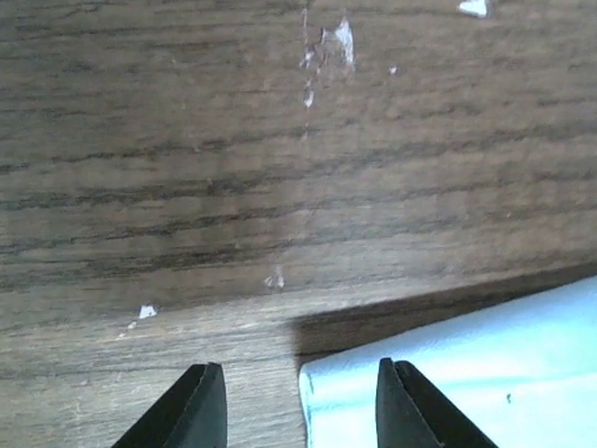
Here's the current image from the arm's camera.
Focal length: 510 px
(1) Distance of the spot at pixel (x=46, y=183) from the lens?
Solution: Estimated at 0.121 meters.
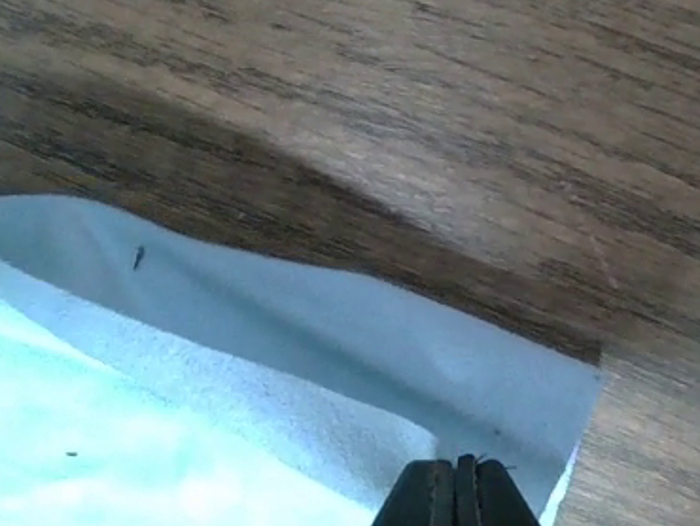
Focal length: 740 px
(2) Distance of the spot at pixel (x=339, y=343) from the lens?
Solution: Estimated at 0.123 meters.
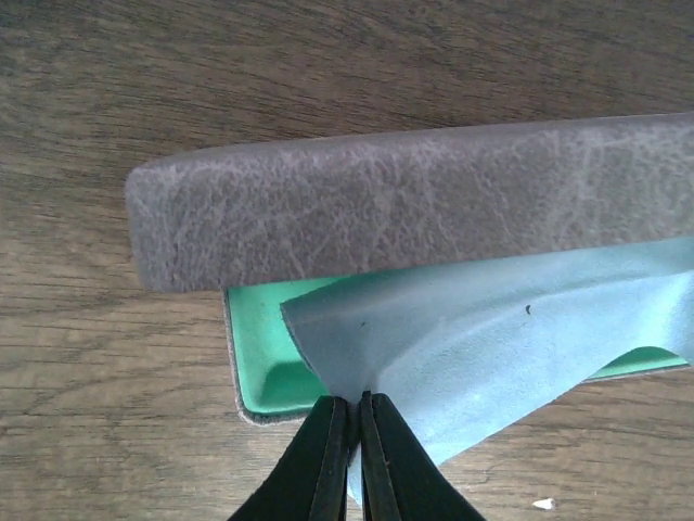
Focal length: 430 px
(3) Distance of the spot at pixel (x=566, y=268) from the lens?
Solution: Estimated at 0.124 meters.
